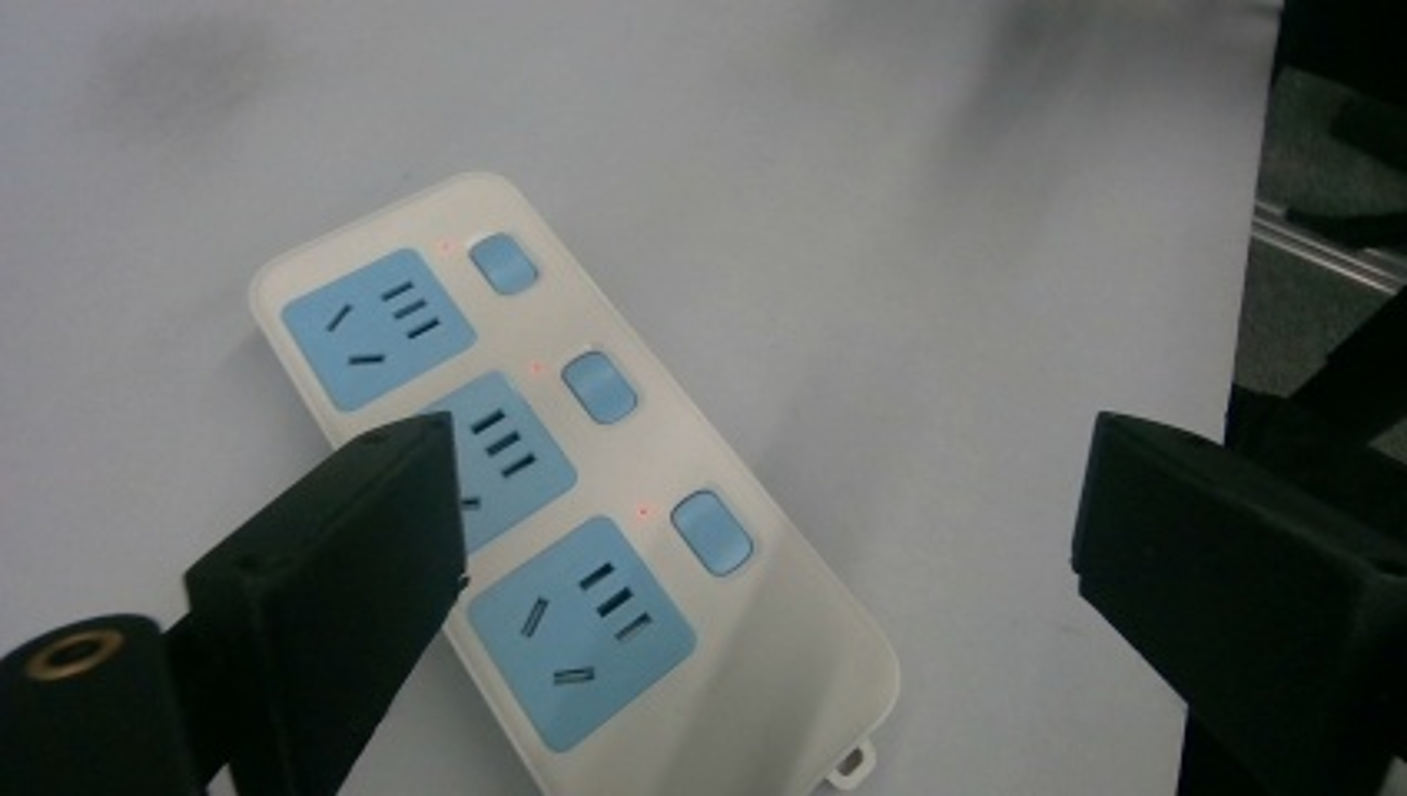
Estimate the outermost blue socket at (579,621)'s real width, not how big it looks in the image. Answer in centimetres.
~3.4 cm
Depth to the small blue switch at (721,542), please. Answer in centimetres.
~15.2 cm
